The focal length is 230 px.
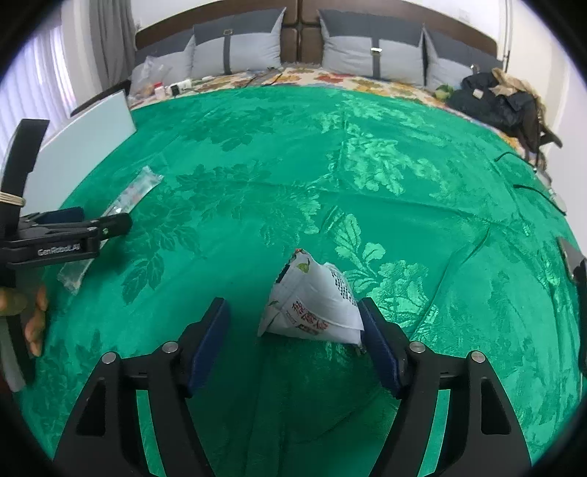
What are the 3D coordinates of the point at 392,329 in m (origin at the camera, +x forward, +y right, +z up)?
(0.083, 0.043, -0.036)

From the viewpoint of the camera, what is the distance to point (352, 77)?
0.827 meters

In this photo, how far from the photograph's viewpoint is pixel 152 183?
20.1cm

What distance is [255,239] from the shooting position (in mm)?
155

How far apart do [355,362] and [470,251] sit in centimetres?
12.8

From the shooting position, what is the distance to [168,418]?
0.040 metres

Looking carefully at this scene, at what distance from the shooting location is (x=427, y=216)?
163 mm

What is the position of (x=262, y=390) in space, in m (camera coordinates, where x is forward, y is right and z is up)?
(0.095, -0.014, -0.074)

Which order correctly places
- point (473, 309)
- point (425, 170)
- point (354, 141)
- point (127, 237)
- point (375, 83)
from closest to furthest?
1. point (473, 309)
2. point (127, 237)
3. point (425, 170)
4. point (354, 141)
5. point (375, 83)

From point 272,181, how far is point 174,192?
97 millimetres

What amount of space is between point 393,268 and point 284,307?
3.08 inches

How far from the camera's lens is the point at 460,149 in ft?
0.821

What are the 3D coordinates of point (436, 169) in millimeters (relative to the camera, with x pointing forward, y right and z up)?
(208, 165, 83)

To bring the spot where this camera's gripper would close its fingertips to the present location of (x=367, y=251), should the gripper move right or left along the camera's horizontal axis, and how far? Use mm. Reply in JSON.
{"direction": "right", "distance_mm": 50}

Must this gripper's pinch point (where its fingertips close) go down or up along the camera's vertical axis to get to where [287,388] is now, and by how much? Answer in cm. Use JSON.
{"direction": "down", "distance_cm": 3.6}

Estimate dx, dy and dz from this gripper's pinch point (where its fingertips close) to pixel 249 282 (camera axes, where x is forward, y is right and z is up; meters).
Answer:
(0.005, -0.026, 0.012)

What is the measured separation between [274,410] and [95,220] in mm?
183

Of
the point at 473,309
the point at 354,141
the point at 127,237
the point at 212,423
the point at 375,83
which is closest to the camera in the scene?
the point at 212,423

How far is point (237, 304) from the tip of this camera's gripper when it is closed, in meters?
0.032

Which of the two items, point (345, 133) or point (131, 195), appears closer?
point (131, 195)

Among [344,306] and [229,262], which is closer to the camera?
[344,306]

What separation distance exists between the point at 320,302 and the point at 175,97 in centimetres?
110.0

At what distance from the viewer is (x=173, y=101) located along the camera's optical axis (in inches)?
17.81

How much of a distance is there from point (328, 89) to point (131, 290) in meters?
0.504

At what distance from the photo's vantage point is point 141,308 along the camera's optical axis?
0.402 ft

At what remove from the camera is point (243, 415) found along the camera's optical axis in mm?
86
